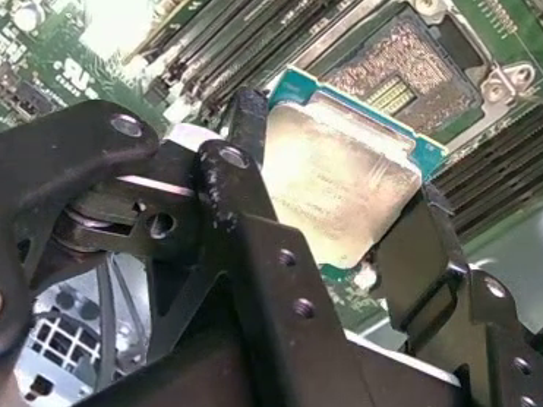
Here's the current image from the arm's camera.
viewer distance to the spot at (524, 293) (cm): 24.1
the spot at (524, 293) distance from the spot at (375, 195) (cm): 13.3
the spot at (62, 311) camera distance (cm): 31.5
